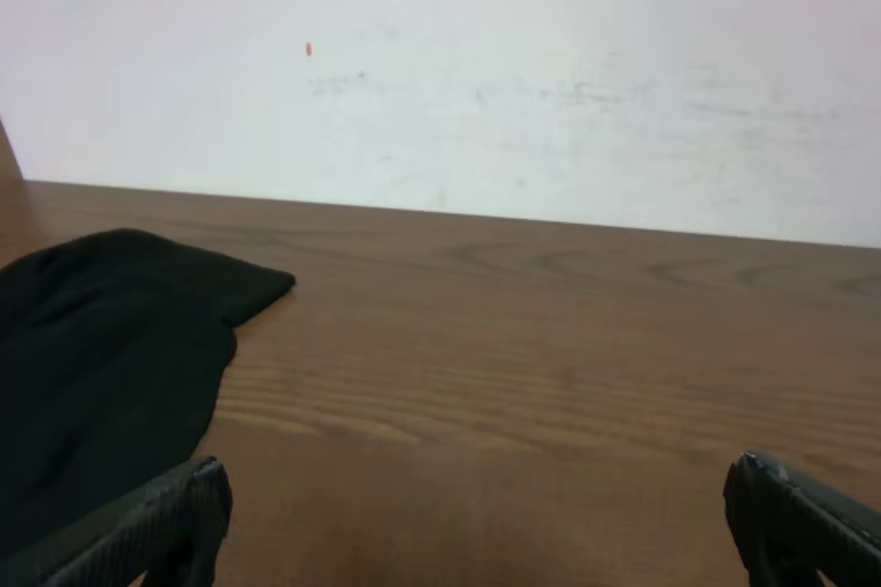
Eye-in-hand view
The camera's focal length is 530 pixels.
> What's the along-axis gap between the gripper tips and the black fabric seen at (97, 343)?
About 24.1 cm, forward only.
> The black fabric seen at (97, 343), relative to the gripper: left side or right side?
I'd say left.
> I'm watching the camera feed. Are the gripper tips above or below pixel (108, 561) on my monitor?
In the frame, the gripper tips are above pixel (108, 561).
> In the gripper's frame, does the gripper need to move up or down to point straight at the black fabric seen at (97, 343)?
The gripper should go down.
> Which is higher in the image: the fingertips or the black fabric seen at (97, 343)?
The black fabric seen at (97, 343) is higher in the image.
